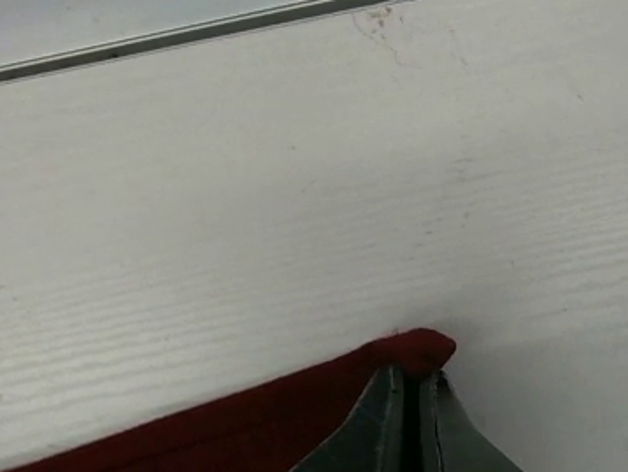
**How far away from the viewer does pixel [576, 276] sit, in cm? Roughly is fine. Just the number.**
15

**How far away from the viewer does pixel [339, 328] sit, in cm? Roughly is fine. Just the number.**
16

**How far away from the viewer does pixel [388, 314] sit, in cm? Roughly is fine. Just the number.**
15

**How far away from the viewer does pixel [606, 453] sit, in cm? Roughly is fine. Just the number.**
14

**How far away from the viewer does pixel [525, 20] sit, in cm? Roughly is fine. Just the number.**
15

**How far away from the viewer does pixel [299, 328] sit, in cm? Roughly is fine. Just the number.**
16

